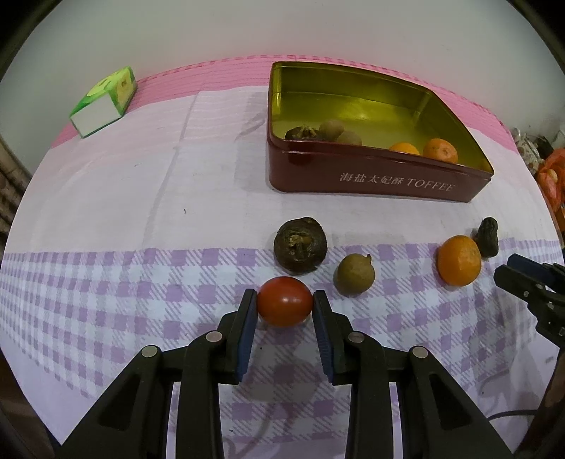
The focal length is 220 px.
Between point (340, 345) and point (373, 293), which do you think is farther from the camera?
point (373, 293)

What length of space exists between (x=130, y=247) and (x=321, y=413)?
19.2 centimetres

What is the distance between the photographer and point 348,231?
16.0cm

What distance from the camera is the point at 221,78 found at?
0.269m

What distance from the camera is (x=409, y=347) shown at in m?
0.123

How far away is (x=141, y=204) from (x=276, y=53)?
38.1cm

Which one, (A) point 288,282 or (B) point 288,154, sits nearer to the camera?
(A) point 288,282

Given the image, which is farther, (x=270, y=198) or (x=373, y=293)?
(x=270, y=198)

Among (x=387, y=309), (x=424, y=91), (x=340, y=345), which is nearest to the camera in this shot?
(x=340, y=345)

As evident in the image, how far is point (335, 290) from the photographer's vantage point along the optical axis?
0.461ft

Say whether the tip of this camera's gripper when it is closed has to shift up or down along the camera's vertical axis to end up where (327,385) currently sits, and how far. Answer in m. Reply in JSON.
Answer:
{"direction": "down", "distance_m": 0.059}

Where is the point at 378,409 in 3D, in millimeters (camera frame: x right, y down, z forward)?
(26, 47, 42)

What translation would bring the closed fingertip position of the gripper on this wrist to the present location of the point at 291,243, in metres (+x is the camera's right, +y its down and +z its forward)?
(0.005, -0.032, 0.001)

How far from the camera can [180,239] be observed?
0.153 m

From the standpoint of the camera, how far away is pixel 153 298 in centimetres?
13.3

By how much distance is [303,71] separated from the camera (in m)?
0.213

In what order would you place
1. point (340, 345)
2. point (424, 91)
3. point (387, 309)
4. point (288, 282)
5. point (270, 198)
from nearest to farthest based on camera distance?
1. point (340, 345)
2. point (288, 282)
3. point (387, 309)
4. point (270, 198)
5. point (424, 91)

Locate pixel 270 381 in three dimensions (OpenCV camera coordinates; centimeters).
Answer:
(-0.9, 9.0, 11.5)

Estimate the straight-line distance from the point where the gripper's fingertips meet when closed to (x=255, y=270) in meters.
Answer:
0.028

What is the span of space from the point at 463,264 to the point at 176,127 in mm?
319

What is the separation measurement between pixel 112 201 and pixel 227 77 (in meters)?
0.257

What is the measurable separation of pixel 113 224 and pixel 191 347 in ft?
0.539

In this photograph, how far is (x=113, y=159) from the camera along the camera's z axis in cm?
19.6

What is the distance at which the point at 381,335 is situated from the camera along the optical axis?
12.8 cm

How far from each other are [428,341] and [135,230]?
25.5 centimetres

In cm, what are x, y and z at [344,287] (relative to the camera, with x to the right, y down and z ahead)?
(3.7, 3.0, 12.9)

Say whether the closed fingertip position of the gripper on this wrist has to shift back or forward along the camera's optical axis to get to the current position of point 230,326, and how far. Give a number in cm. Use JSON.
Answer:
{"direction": "back", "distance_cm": 4.2}
